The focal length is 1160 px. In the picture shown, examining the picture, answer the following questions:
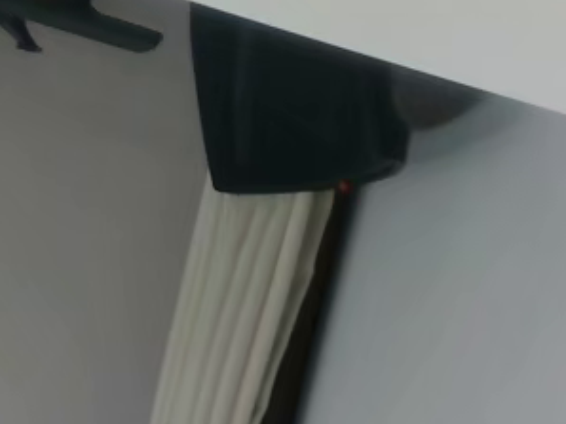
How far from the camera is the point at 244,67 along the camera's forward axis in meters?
1.165

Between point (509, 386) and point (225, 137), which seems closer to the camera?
point (509, 386)

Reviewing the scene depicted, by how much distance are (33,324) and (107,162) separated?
236 mm

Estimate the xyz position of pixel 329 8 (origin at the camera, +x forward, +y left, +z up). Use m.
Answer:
(0.639, -0.025, 0.110)

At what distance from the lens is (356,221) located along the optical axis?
123.3cm

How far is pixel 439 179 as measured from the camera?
1044 millimetres

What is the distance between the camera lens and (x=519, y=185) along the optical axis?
0.894m

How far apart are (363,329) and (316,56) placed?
271 millimetres

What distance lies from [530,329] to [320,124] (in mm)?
337

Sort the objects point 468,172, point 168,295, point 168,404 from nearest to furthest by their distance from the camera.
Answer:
point 468,172 < point 168,404 < point 168,295

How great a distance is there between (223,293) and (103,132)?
33.7cm

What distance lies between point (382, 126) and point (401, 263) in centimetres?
15.1

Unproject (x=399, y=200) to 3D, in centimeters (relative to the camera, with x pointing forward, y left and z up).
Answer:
(112.6, -11.2, 1.1)

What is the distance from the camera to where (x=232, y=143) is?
1.208 m

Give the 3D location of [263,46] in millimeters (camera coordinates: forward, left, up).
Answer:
(1145, 20, 162)

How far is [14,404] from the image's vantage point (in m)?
1.485

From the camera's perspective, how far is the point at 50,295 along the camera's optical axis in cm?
151.0

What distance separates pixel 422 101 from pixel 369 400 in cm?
28.0

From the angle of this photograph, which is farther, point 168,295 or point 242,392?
point 168,295

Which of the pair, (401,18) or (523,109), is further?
(523,109)

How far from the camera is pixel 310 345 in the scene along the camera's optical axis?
4.192 ft

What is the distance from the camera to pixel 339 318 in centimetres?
121.9

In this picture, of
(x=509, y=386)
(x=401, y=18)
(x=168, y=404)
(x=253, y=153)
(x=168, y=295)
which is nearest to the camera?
(x=401, y=18)
